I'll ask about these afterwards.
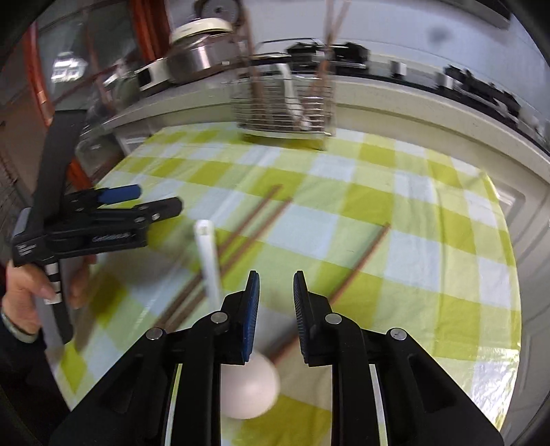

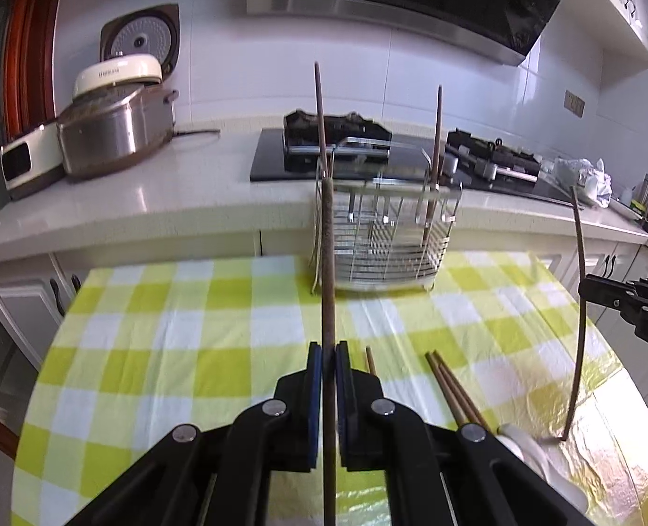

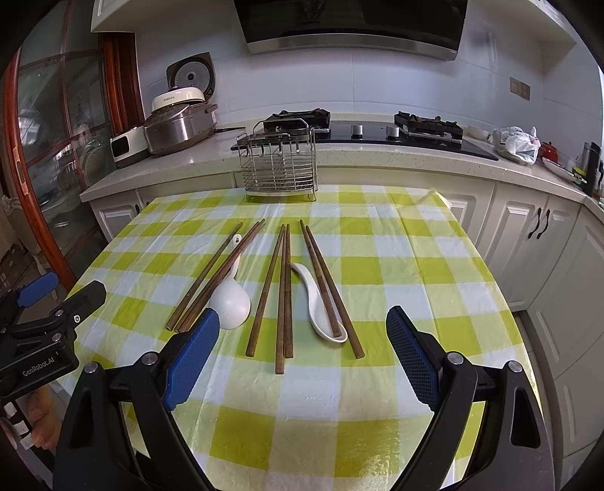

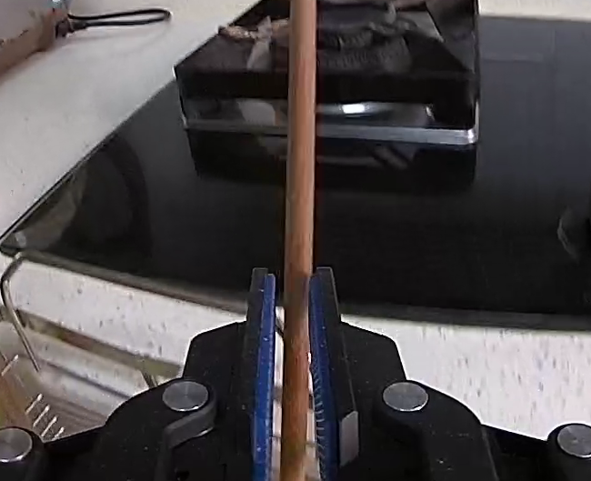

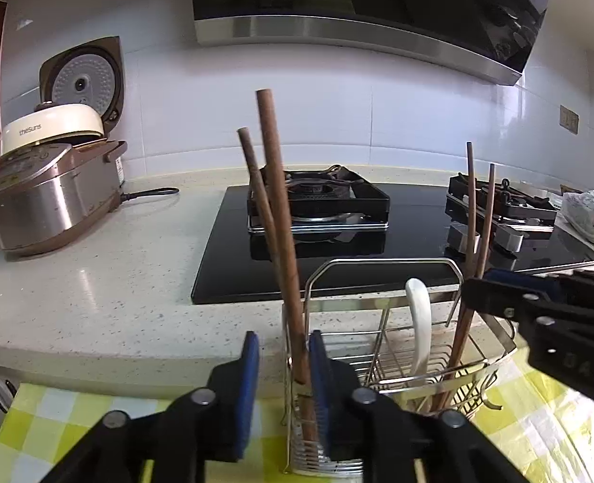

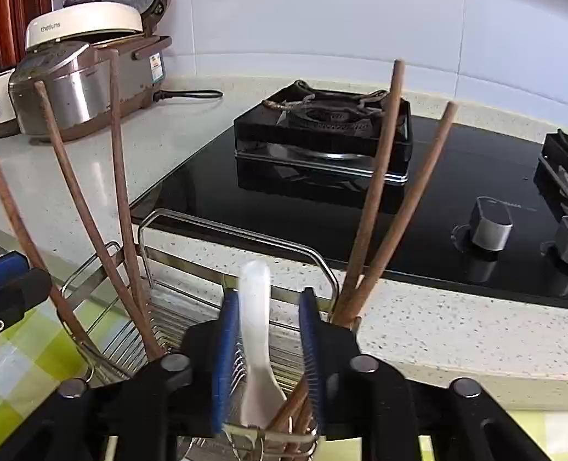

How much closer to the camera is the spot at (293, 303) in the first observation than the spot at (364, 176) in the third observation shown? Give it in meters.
0.371m
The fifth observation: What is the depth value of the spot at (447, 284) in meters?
Approx. 0.304m
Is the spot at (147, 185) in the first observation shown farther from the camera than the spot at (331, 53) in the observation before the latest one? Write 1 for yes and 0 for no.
0
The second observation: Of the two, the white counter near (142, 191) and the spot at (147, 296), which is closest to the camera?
The spot at (147, 296)
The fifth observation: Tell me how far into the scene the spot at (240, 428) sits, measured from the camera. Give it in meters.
Approx. 0.071m
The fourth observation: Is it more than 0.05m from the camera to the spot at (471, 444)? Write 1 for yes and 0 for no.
1
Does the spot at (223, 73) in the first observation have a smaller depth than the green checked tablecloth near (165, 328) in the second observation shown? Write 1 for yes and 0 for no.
0
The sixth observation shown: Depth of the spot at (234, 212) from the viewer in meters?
Approx. 0.320m
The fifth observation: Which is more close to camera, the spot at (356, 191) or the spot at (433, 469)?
The spot at (433, 469)
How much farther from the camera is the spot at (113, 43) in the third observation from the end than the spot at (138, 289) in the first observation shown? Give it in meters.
0.458m
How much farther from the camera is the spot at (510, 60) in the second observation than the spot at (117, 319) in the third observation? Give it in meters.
0.411m
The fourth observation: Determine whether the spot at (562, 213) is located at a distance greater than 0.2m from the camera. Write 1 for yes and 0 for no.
1
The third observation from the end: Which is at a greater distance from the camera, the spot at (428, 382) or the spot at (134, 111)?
The spot at (134, 111)
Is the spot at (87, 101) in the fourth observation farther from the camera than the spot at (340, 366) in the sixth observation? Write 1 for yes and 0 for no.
1
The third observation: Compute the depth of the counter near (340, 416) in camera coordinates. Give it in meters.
Approx. 0.171m
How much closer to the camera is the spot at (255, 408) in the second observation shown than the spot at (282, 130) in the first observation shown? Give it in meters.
0.215m
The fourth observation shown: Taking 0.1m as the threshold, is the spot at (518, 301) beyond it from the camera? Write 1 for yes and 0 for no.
1
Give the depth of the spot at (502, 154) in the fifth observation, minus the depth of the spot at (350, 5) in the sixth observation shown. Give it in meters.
0.246m
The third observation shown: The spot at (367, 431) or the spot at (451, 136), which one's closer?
The spot at (367, 431)
